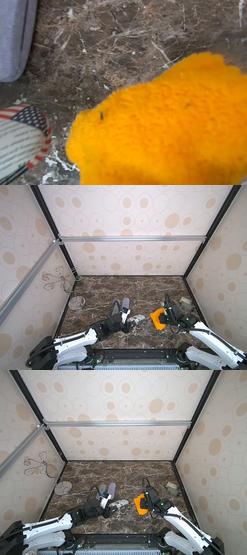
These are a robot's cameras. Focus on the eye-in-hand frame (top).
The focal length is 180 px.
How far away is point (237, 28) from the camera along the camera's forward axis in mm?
190

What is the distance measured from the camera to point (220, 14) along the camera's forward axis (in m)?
0.200

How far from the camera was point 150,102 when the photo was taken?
0.069 metres

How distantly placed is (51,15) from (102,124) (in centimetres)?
26.9

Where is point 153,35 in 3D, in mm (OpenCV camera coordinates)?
(40, -68, 229)

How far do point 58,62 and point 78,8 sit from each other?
0.078 metres

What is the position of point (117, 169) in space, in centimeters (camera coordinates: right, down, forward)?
(-0.2, 2.7, 6.7)

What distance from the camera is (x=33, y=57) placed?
11.75 inches

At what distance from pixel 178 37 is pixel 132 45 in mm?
61

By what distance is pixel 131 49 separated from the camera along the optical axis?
0.784ft

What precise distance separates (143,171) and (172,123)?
0.020 meters

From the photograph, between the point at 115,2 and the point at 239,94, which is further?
the point at 115,2

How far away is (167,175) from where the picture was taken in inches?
2.42

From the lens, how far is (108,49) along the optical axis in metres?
0.252

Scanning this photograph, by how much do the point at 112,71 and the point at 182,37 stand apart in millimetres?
100

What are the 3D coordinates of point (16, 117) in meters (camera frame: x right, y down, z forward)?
(-0.086, 0.020, 0.164)

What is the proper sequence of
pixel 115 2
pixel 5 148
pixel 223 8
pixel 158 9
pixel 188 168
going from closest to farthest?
pixel 188 168
pixel 5 148
pixel 223 8
pixel 158 9
pixel 115 2

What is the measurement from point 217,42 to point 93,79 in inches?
6.57

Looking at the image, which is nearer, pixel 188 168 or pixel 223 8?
pixel 188 168

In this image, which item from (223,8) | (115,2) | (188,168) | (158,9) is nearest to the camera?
(188,168)

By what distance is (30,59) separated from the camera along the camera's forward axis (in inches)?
11.80

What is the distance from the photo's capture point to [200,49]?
0.672 ft

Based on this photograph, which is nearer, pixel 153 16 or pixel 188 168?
pixel 188 168
